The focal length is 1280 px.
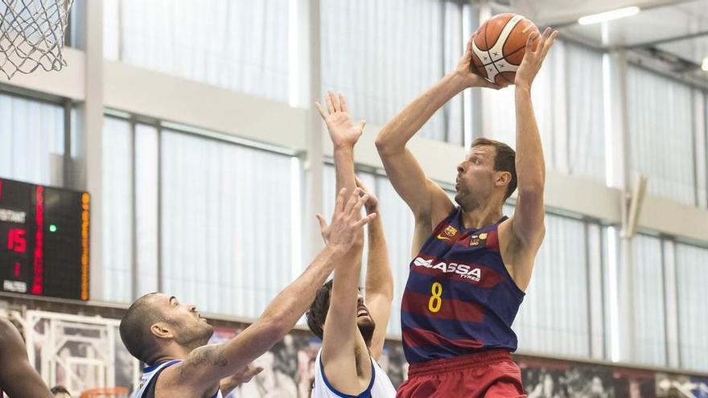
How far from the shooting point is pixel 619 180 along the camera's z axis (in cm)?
2136

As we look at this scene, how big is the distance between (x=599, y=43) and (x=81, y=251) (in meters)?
11.7

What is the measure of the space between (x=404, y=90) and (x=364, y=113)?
3.06 feet

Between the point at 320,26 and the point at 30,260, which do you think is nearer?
the point at 30,260

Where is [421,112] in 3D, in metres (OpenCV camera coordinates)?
(0.32, -0.41, 6.11)

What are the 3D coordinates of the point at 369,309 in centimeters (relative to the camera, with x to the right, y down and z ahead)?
(9, 61, 701)

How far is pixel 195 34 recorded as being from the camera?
603 inches

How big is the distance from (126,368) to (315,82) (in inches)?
202

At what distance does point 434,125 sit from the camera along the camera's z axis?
60.2 ft

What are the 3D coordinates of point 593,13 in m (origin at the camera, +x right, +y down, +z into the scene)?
(3.54, -2.74, 18.88)

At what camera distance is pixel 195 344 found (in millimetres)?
6289

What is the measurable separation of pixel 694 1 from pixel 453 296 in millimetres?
14181

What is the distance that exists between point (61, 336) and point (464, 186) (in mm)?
7227

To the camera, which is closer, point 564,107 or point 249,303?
point 249,303

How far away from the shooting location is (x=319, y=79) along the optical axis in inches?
651

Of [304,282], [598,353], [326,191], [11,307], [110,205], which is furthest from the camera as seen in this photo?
[598,353]

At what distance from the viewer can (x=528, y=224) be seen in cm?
584

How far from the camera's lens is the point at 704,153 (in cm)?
2295

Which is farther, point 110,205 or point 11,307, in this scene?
point 110,205

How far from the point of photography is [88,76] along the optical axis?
1377 centimetres

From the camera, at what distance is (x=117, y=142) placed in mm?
14297

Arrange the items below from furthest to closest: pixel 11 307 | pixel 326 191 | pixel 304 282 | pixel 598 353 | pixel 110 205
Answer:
pixel 598 353 > pixel 326 191 > pixel 110 205 > pixel 11 307 > pixel 304 282

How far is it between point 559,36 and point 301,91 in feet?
19.0
